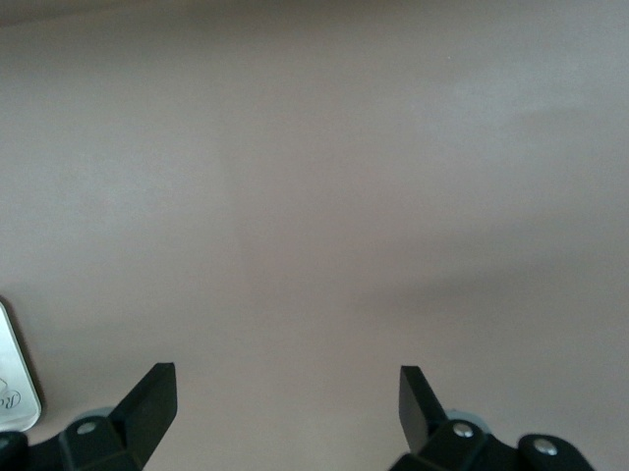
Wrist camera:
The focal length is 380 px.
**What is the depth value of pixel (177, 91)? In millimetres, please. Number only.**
532

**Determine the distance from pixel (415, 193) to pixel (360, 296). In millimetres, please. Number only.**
176

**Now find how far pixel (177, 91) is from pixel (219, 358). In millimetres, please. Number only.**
398

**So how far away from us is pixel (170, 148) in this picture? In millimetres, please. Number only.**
541

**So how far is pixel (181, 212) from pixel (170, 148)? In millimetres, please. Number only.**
92

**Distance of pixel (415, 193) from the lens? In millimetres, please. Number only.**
564

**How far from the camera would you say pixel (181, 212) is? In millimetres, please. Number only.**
553

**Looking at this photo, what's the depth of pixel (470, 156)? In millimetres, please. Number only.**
561

